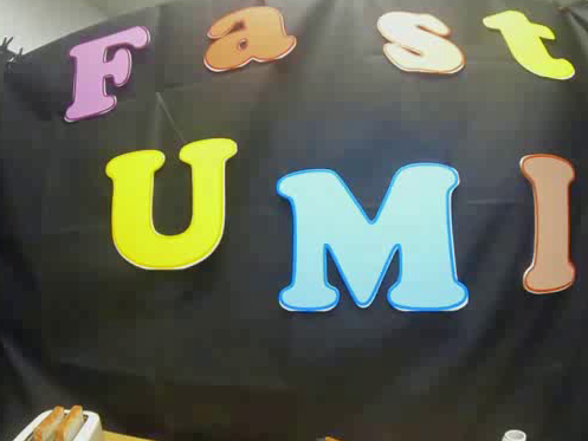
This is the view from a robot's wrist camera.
Work out how far the spot at pixel x=208, y=20 is from the spot at pixel x=15, y=201.
1) 0.51 m
2) 0.74 m
3) 0.25 m
4) 0.35 m
2
Tell me whether the spot at pixel x=208, y=20 is closer to the camera than the spot at pixel x=230, y=362.
1) Yes
2) No
2
Distance, the spot at pixel x=230, y=362 to the spot at pixel x=518, y=166?
1) 0.79 m
2) 1.37 m
1
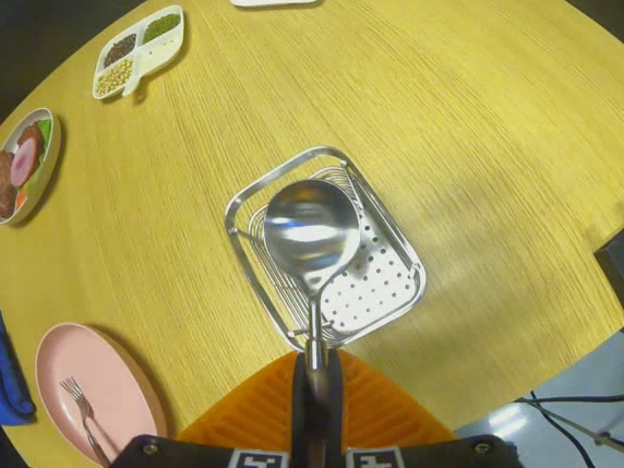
Work out how far the spot at pixel x=370, y=292 is from the spot at pixel x=253, y=192.
1) 0.06 m
2) 0.65 m
3) 0.29 m
4) 0.13 m
4
Tell me whether the spot at pixel x=358, y=54 is closer to the camera than the spot at pixel x=454, y=380.
1) No
2) Yes
1
Distance, the spot at pixel x=279, y=451 to the spot at pixel x=71, y=375?
1) 0.24 m
2) 0.36 m
2
